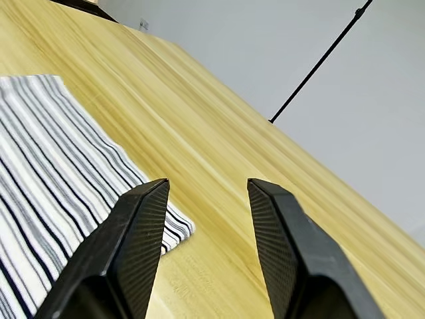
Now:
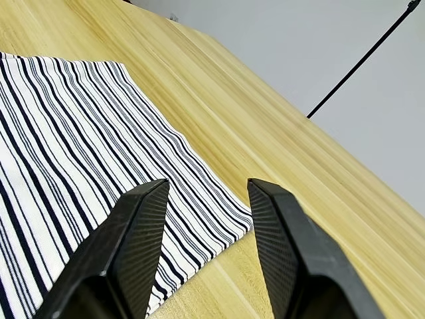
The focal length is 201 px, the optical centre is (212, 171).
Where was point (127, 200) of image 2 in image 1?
on the gripper
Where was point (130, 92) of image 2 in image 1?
[64, 104]
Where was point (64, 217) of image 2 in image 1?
out of view
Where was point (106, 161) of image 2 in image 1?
[23, 181]
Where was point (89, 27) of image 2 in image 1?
[29, 39]
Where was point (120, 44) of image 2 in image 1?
[63, 54]
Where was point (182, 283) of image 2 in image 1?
hidden
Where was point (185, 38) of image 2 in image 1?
[143, 44]
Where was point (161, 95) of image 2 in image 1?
[103, 106]
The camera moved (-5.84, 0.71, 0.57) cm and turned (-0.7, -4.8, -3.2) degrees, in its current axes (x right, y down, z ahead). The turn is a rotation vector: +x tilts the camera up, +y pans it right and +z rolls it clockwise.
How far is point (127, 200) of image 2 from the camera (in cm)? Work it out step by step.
In image 1: it moves with the camera, so can't triangulate
Estimated depth: about 7.3 cm
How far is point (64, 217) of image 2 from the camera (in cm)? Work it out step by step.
In image 1: out of view, so can't triangulate
Estimated depth: about 14.7 cm
